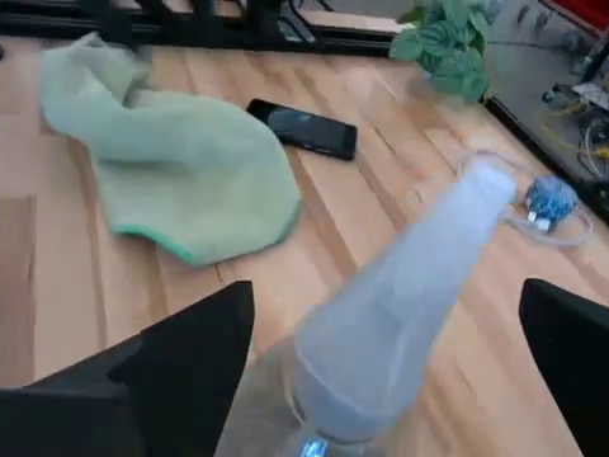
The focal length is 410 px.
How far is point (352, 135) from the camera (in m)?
0.566
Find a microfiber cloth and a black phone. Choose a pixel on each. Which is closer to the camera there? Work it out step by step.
Microfiber cloth: at (198, 189), depth ~ 42.6 cm
Black phone: at (306, 131), depth ~ 54.0 cm
Depths: 42.6 < 54.0
Closer: microfiber cloth
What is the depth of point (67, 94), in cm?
38.5
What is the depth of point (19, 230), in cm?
33.9
